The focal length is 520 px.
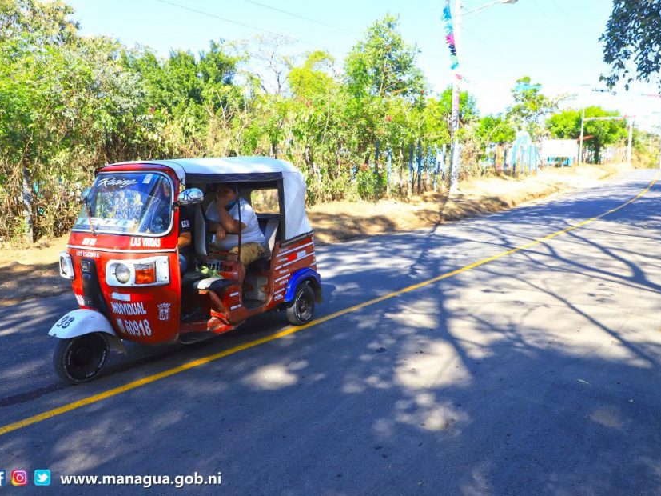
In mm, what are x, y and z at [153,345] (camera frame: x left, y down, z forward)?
(1717, 944, 5056)

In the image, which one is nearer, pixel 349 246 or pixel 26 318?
pixel 26 318

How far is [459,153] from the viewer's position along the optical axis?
26494mm

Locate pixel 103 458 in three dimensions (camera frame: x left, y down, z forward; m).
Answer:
(1.58, 1.47, 3.62)

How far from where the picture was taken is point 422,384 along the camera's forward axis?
482cm

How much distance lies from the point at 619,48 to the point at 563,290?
10095mm

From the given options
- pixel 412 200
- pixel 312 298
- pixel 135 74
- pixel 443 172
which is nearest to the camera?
pixel 312 298

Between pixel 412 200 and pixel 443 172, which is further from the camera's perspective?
pixel 443 172

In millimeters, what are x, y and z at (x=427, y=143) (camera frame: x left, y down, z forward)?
(-4248, -4580, 22808)

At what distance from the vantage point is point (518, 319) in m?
6.82

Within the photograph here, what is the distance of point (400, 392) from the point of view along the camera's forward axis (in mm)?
4652

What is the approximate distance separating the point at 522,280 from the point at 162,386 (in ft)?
21.2

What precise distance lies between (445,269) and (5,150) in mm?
9372

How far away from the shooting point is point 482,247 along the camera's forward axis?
12458 millimetres

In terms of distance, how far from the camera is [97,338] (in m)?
4.92

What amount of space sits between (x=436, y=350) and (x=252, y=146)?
12.4 m

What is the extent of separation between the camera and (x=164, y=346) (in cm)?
584

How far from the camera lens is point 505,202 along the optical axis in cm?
2484

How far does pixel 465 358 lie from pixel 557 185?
117 ft

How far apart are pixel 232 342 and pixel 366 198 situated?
46.8 ft

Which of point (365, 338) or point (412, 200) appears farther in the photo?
point (412, 200)

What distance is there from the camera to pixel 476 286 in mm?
8607

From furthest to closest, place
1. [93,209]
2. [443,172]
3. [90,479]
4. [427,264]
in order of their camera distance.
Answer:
[443,172] > [427,264] > [93,209] > [90,479]
